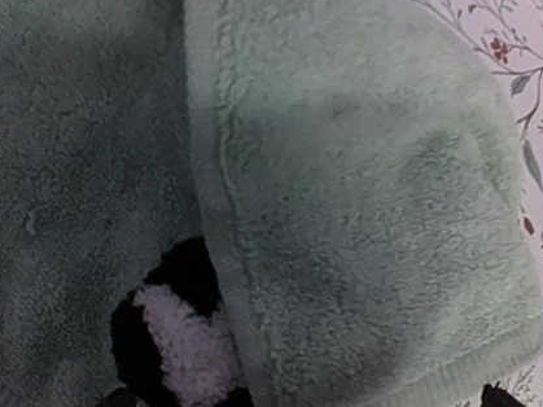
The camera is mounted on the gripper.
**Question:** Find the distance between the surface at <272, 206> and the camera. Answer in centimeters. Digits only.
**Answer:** 9.8

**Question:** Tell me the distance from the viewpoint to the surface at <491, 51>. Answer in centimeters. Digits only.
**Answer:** 20.4

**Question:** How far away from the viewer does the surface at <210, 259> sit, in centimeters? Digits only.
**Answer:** 10.4

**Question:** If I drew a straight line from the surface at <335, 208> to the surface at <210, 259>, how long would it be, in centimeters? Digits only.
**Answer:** 3.2

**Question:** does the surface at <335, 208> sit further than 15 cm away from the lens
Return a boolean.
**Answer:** false

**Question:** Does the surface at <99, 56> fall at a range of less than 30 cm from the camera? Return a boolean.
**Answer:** true

